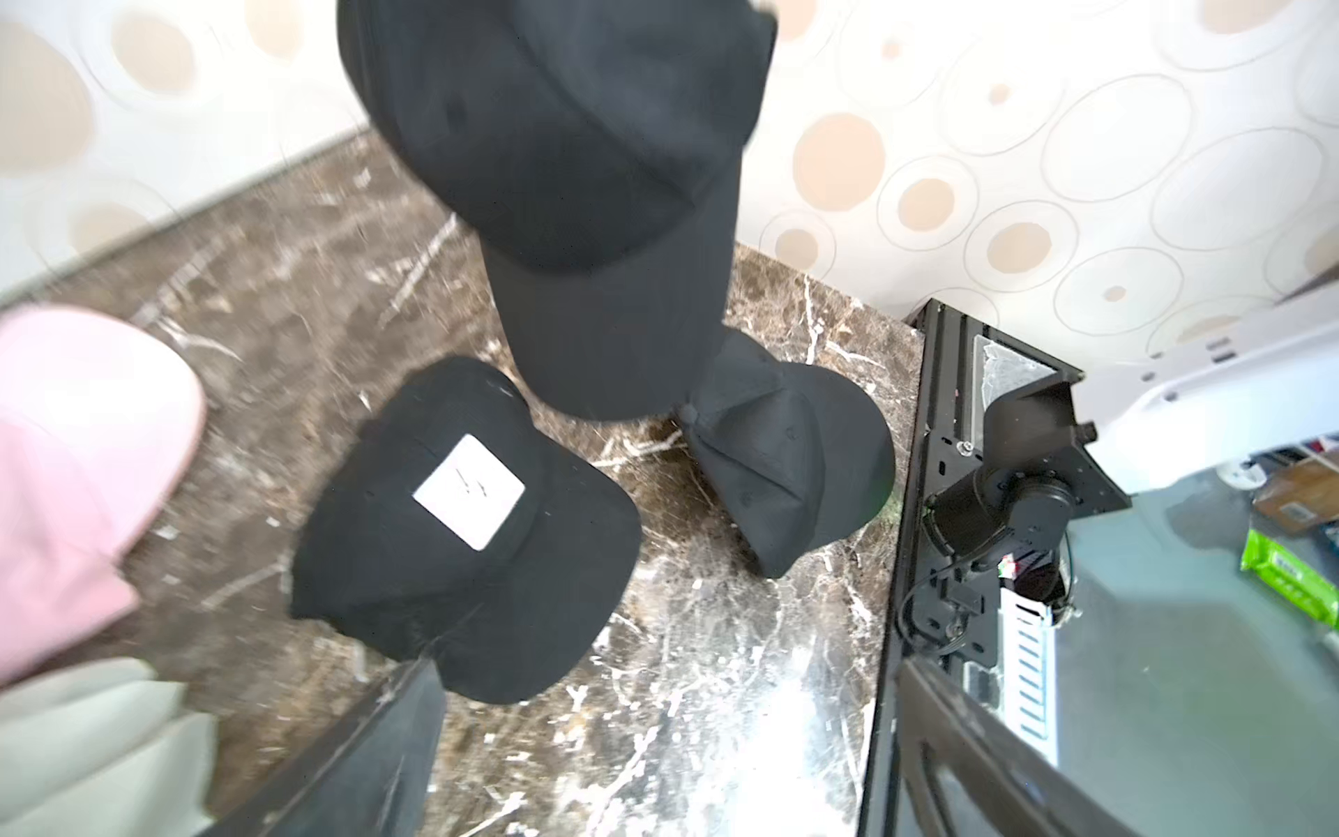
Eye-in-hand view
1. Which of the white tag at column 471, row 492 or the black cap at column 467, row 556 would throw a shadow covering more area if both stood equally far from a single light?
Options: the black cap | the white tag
the black cap
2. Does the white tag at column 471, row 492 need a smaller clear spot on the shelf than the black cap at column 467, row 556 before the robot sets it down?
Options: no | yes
yes
